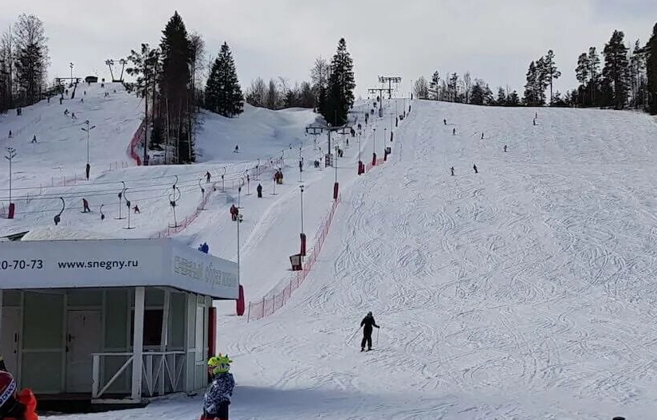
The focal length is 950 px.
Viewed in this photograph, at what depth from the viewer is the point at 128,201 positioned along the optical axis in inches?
2134

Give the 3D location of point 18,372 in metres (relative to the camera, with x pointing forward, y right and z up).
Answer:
(19.45, -6.11, -3.21)

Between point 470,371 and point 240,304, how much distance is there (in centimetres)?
1339

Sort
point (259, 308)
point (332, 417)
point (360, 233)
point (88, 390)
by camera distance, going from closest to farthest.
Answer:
point (332, 417) < point (88, 390) < point (259, 308) < point (360, 233)

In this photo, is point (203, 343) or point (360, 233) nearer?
point (203, 343)

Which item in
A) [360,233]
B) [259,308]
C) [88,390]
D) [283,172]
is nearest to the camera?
[88,390]

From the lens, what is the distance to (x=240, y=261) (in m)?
41.5

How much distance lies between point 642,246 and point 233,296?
2281cm

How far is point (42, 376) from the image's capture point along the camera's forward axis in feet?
64.5

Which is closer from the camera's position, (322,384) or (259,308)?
(322,384)

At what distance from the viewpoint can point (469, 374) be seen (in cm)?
2179

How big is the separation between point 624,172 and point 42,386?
43779mm

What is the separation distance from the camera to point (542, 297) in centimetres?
3273

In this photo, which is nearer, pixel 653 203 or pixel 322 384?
pixel 322 384

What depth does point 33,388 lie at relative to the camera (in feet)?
64.8

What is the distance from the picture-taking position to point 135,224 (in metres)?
48.8

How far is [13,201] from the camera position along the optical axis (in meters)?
53.0

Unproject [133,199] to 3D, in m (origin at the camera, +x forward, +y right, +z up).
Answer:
(55.62, -11.14, 0.61)

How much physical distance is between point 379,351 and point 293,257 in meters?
14.0

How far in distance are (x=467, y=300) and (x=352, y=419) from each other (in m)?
18.1

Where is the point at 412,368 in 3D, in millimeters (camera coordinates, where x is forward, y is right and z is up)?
(22842, 2016, -3781)

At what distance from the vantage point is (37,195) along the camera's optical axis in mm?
55228

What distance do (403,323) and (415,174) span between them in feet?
90.6
